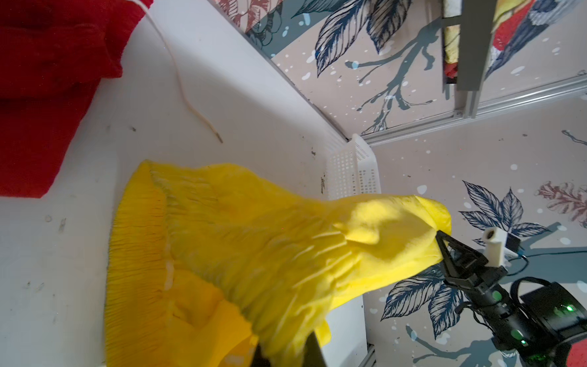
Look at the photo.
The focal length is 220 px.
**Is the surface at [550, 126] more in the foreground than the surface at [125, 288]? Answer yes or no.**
no

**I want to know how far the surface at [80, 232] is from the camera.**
approx. 7.7 inches

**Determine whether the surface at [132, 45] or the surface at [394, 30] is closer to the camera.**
the surface at [132, 45]

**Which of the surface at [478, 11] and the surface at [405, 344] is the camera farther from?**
the surface at [405, 344]

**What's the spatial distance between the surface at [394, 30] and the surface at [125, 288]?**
approx. 25.4 inches

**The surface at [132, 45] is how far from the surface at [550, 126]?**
approx. 41.0 inches

